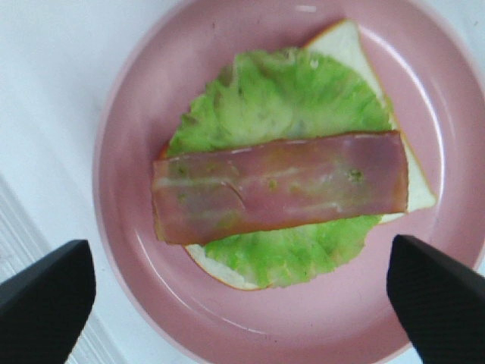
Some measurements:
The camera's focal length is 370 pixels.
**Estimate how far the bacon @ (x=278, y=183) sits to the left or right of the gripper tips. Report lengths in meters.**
0.019 meters to the right

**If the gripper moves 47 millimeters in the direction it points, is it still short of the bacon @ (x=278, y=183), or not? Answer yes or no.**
yes

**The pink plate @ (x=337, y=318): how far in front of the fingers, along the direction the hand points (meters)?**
approximately 0.077 meters

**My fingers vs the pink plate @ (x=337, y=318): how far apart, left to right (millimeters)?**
59 millimeters to the right

